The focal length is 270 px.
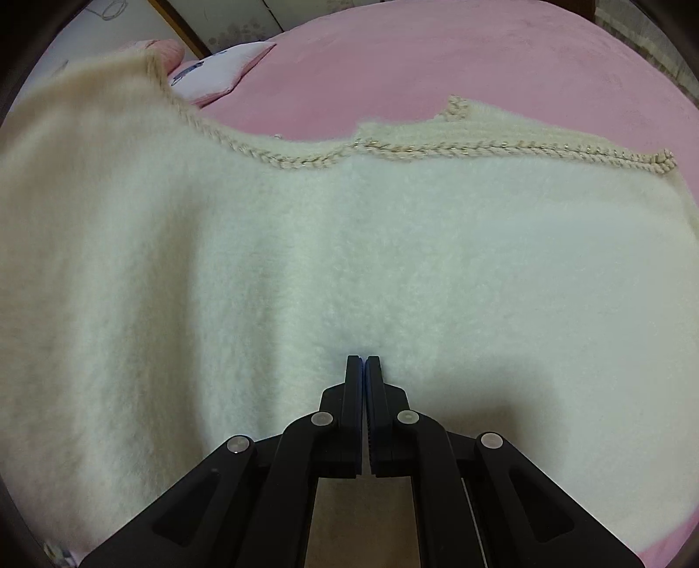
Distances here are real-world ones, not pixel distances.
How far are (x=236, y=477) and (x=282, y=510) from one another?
1.7cm

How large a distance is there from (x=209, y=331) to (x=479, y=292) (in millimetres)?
148

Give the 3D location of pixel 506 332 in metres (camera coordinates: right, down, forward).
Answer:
(0.071, 0.020, 0.108)

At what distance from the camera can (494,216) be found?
12.6cm

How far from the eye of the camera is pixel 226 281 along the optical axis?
0.148 m

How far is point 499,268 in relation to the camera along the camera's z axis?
0.118 metres

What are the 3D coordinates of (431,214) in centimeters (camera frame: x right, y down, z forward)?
(4.3, -4.1, 13.7)

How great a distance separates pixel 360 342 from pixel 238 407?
0.251ft

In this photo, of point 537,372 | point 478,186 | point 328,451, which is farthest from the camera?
point 478,186

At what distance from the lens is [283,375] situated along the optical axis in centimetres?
13.4

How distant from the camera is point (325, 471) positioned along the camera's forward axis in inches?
2.50

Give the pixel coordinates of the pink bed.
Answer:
(437, 57)

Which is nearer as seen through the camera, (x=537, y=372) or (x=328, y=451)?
(x=328, y=451)

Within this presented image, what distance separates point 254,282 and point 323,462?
0.111 meters

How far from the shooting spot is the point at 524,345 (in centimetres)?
10.3

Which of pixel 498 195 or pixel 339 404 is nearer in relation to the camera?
pixel 339 404

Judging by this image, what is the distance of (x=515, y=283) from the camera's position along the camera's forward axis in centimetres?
11.3

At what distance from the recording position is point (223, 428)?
0.123 meters
